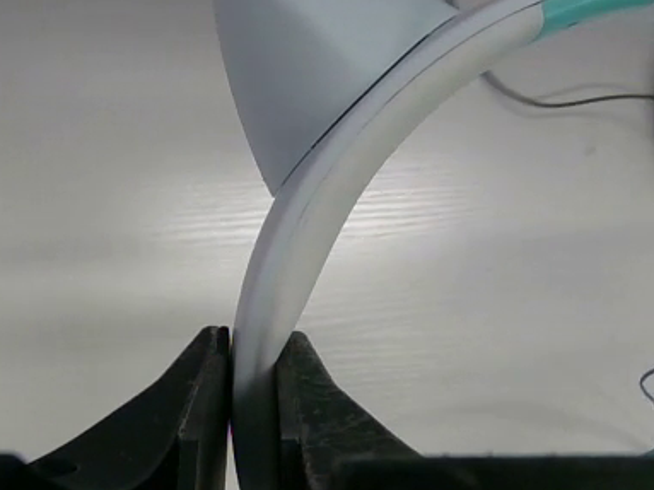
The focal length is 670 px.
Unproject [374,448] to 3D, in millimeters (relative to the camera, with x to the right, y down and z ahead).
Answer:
(6, 25, 81)

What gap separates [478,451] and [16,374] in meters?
0.29

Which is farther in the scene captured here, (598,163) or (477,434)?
(598,163)

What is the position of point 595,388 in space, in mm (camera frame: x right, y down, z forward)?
(185, 100, 471)

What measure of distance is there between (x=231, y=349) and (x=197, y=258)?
267 millimetres

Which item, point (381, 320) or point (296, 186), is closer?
point (296, 186)

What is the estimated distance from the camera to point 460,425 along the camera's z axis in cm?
43.2

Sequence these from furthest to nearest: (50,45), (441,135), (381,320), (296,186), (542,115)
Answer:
(542,115), (441,135), (381,320), (50,45), (296,186)

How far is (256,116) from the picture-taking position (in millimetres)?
130

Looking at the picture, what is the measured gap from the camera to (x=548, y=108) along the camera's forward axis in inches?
19.16

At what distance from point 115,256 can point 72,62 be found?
0.376 feet

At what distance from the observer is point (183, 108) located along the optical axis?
39.5 cm

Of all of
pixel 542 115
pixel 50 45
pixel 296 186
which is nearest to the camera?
pixel 296 186

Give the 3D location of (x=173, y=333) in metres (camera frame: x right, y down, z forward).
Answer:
(-0.088, 0.051, 0.376)

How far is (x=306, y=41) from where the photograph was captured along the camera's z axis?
119 mm

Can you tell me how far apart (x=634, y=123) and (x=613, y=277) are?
0.385ft

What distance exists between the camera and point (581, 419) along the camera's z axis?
46.5cm

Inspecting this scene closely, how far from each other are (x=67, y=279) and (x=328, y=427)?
307 mm

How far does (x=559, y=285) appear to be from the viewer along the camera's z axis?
471 millimetres

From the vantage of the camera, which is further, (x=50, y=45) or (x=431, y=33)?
(x=50, y=45)

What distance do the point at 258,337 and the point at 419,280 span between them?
32.3 cm

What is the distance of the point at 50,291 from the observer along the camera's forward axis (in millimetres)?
356

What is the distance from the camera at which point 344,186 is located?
117mm
